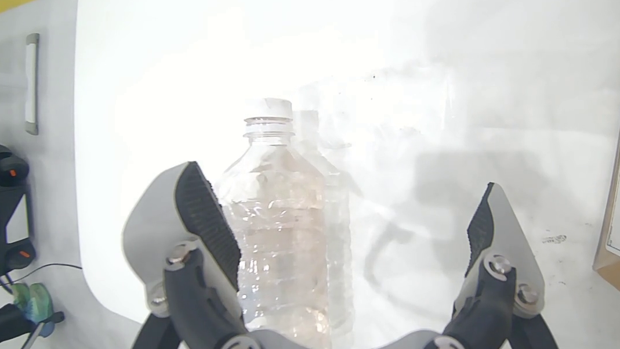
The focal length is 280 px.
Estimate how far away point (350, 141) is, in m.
0.192
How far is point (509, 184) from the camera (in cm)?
16.7
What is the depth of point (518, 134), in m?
0.163
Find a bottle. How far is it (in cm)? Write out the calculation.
Pixel: (336, 213)
Edges: (312, 111), (352, 329)
Size in the image = √((352 − 312)² + (329 − 111)²) = 222 px
Real size ≈ 16.4 cm
Depth = focal length × real size / size in the image = 280 × 16.4 / 222 = 20.7 cm
